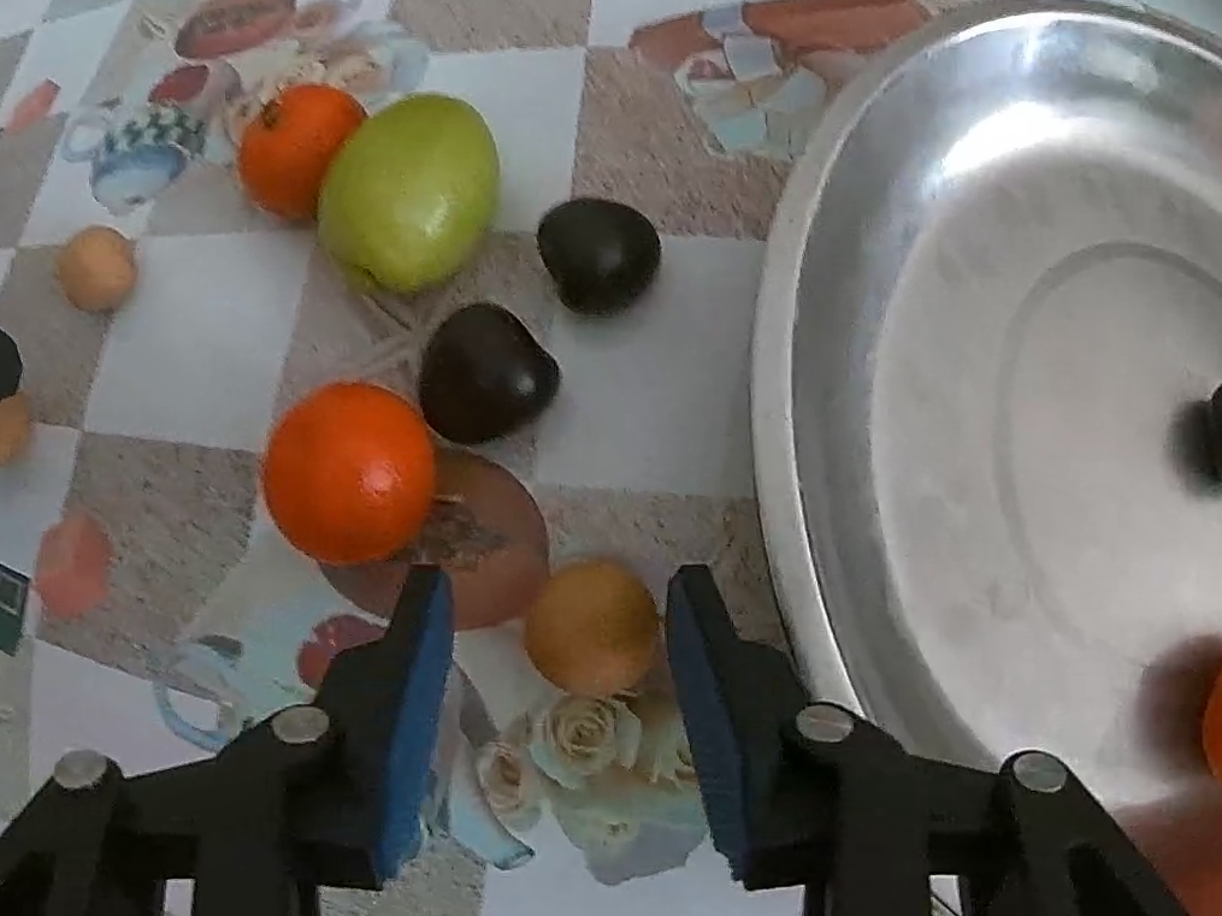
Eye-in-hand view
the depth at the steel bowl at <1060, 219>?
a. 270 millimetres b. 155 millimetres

b.

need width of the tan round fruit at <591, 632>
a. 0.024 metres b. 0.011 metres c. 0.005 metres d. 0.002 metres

a.

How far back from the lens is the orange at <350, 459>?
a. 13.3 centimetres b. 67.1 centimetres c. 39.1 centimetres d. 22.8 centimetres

a.

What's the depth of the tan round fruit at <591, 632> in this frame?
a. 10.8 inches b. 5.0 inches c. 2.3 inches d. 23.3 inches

b.

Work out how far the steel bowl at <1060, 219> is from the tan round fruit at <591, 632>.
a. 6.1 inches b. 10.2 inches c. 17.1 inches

a.

